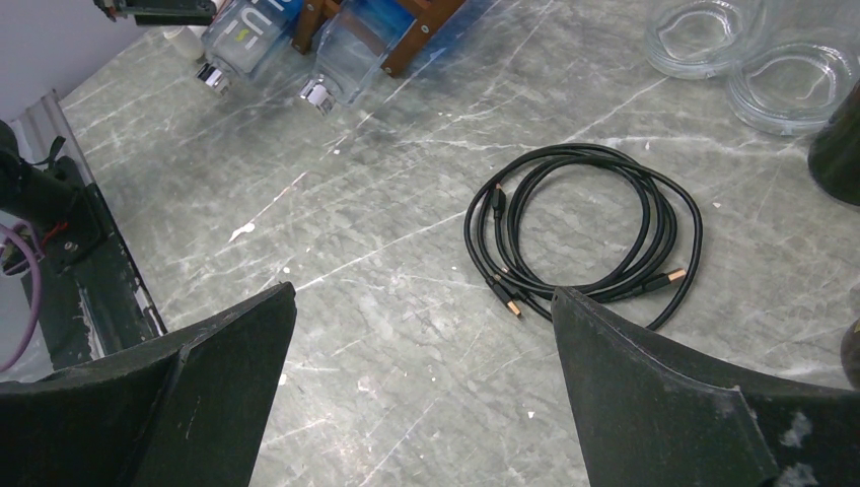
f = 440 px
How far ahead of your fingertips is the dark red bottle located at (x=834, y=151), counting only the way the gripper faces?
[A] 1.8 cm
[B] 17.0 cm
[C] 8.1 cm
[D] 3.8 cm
B
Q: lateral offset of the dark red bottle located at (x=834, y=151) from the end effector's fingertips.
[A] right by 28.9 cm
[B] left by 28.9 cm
A
